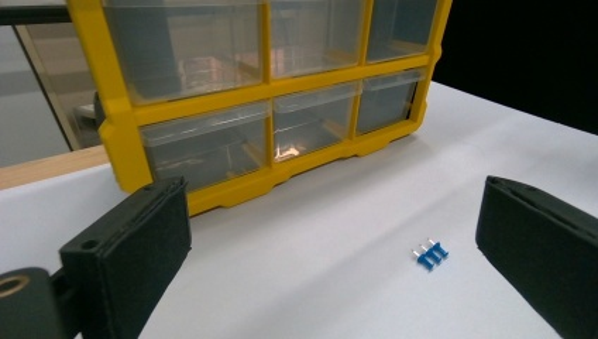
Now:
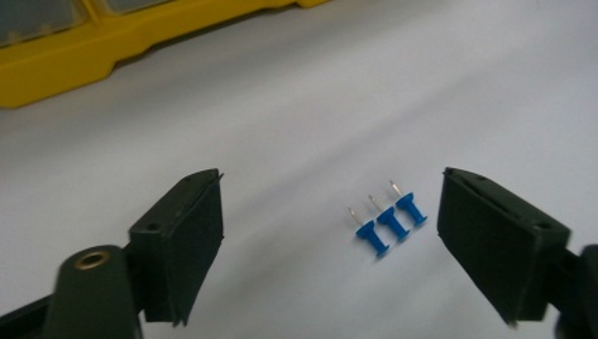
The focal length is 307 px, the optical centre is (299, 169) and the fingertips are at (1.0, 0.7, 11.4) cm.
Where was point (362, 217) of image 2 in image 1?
[418, 253]
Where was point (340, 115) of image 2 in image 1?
[394, 210]
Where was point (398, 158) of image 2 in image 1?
[428, 228]
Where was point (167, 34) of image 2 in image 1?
[298, 171]
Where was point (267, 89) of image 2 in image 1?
[352, 198]
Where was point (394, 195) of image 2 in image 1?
[430, 244]
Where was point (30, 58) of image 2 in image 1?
[242, 184]
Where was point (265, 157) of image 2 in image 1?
[363, 229]
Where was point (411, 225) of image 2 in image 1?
[441, 256]
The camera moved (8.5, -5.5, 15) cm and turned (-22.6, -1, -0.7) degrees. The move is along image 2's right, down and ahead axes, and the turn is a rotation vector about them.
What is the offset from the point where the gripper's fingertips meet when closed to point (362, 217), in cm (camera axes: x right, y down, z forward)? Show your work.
In image 1: (418, 253)
Lens distortion: small
With the camera's turn undone = (418, 253) rotated by (22.6, 1, 0.7) degrees = (420, 131)
Disparity in y = 131 - 217 = -86 px
Pixels from centre = 131 - 169 = -38 px
Depth = (focal length * move down - pixels from centre * move ahead) / disparity = (307 * (-5.5) - (-38) * 15) / (-86) = (-1688.5 - (-570)) / (-86) = -1118.5 / (-86) = 13.0 cm
Right of the camera = (x - centre x) * depth / focal length = (362 - 299) * 13.0 / 307 = 2.7 cm
Down from the camera = (y - centre y) * depth / focal length = (217 - 169) * 13.0 / 307 = 2.0 cm
From the fingertips = (right, down, depth) - fingertips = (2.7, 2.0, 13.0) - (1.0, 0.7, 11.4) = (1.7, 1.3, 1.6) cm
Between the fingers? maybe
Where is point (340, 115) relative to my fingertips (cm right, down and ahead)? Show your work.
In image 1: (394, 210)
Lens distortion: small
With the camera's turn undone = (394, 210) rotated by (22.6, 1, 0.7) degrees = (403, 88)
Disparity in x = 403 - 340 = 63 px
Pixels from centre = 403 - 299 = 104 px
Depth = (focal length * move right - pixels from centre * move ahead) / disparity = (307 * 8.5 - 104 * 15) / 63 = (2609.5 - 1560) / 63 = 1049.5 / 63 = 16.7 cm
Right of the camera = (x - centre x) * depth / focal length = (340 - 299) * 16.7 / 307 = 2.2 cm
Down from the camera = (y - centre y) * depth / focal length = (115 - 169) * 16.7 / 307 = -2.9 cm
From the fingertips = (right, down, depth) - fingertips = (2.2, -2.9, 16.7) - (1.0, 0.7, 11.4) = (1.2, -3.6, 5.3) cm
Between the fingers? no
